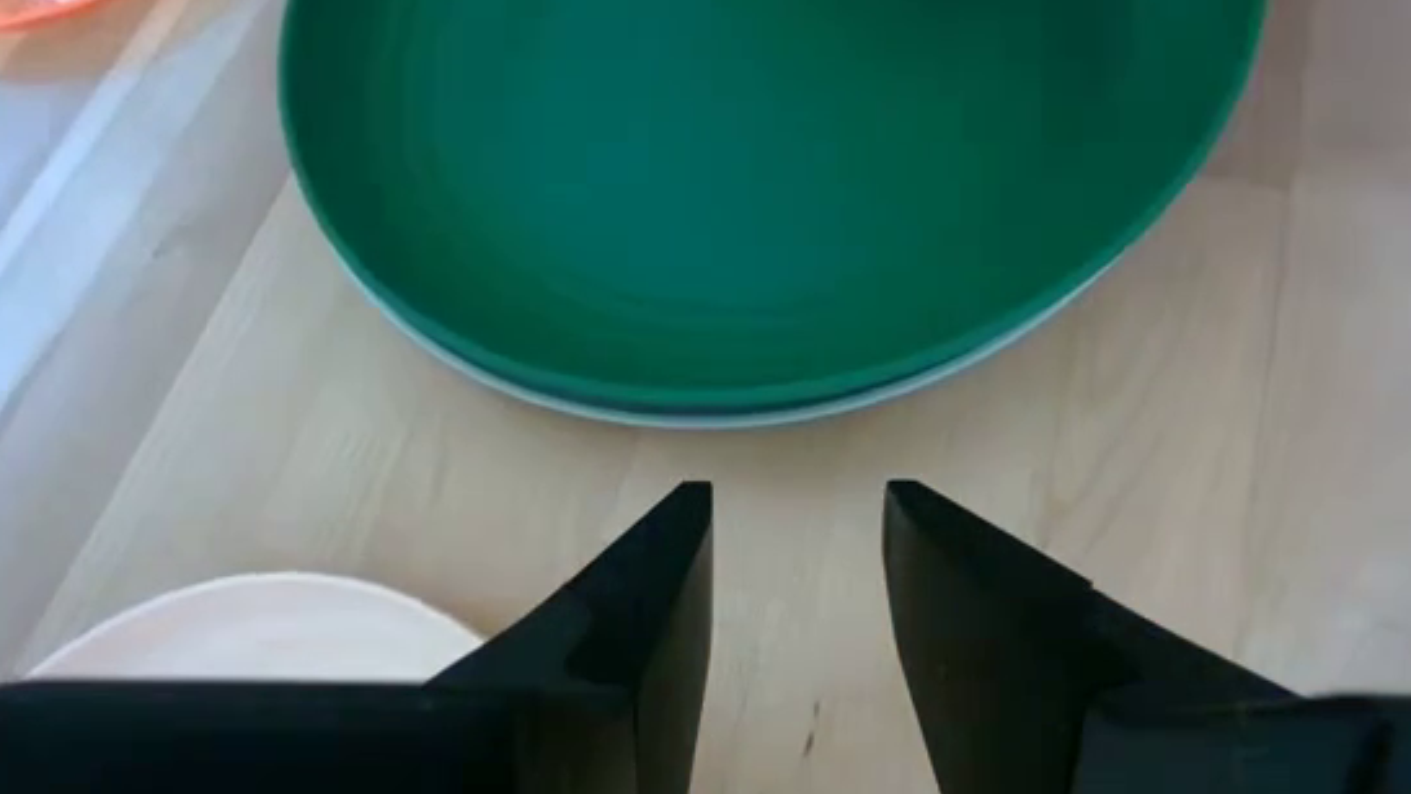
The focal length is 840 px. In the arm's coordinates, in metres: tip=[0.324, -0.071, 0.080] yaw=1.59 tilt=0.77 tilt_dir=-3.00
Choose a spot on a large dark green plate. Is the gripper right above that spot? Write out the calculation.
Large dark green plate: pixel (730, 140)
Spot straight below the gripper: (812, 614)
Gap right in the picture ≈ -0.017 m
Gap up in the picture ≈ 0.127 m
Picture right, in the arm's axes = (cos(yaw), sin(yaw)) = (cos(1.59), sin(1.59)) = (-0.019, 1.000)
Picture up, in the arm's axes = (-sin(yaw), cos(yaw)) = (-1.000, -0.019)
Move = gap right * picture right + gap up * picture up = -0.017 * (-0.019, 1.000) + 0.127 * (-1.000, -0.019) = (-0.127, -0.019) m
New position = tip + move = (0.324, -0.071) + (-0.127, -0.019) = (0.197, -0.090) m
Length of the move = sqrt((-0.127)^2 + (-0.019)^2) = 0.128 m
Lined up (within 0.02 m)? 0.128 >= 0.02, so no
